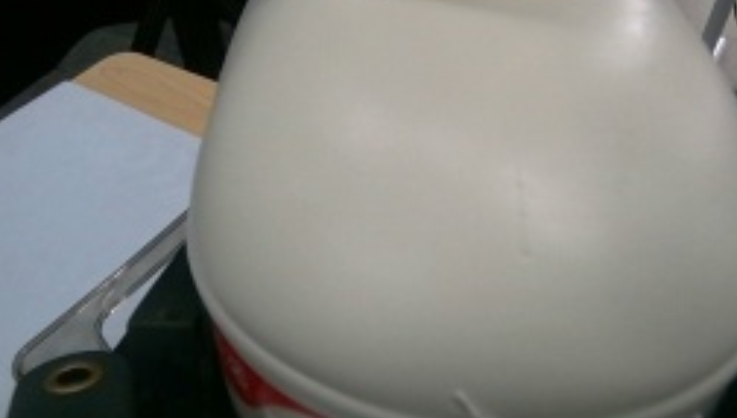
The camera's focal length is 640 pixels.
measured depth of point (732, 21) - 1.69 metres.
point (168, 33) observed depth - 1.64 metres.
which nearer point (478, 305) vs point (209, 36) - Point (478, 305).
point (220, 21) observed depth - 1.55 metres.
